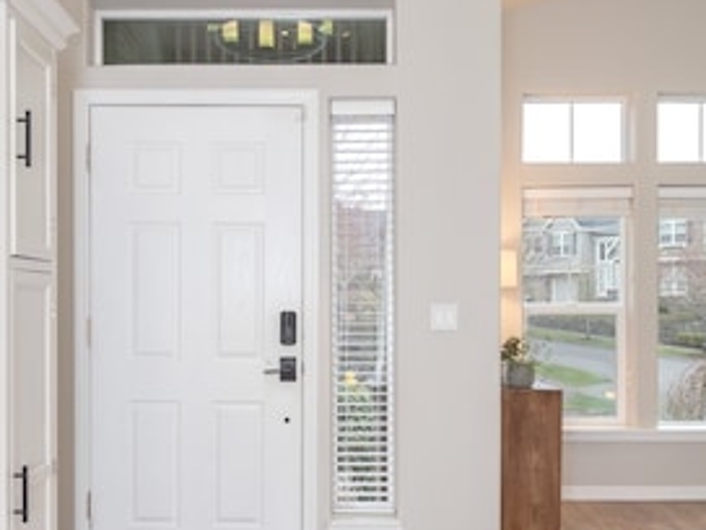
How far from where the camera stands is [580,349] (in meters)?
5.82

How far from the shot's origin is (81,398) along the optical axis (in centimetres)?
386

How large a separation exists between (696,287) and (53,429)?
4.44 m

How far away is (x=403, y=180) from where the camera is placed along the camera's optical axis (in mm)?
3904

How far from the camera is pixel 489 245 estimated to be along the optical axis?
3.89 m

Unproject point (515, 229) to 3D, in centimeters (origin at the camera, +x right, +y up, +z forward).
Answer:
(96, 20, 540)

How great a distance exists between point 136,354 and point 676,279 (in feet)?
11.9

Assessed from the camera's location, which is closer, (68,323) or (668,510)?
(68,323)

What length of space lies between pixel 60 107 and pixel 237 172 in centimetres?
82

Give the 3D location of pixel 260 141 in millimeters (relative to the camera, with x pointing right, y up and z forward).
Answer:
(-410, 536, 3936)

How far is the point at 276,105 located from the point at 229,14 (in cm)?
48

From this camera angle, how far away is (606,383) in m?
5.81

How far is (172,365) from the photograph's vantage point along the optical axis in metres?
3.89

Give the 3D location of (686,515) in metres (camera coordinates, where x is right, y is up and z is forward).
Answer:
(1.97, -1.49, 5.29)

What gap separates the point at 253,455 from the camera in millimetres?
3868

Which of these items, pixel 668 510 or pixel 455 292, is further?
pixel 668 510

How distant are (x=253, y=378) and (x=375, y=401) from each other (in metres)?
0.55

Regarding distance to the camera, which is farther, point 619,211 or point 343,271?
point 619,211

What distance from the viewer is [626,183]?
5.82 metres

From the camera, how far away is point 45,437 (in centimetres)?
264

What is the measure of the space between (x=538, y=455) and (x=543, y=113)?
2564 millimetres
